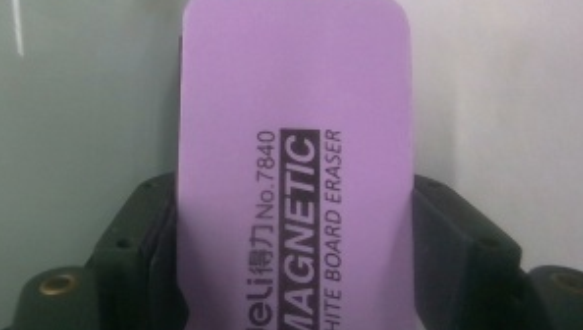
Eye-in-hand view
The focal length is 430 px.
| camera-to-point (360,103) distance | 3 in |
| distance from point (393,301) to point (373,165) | 1 in |
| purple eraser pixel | (293,199) |
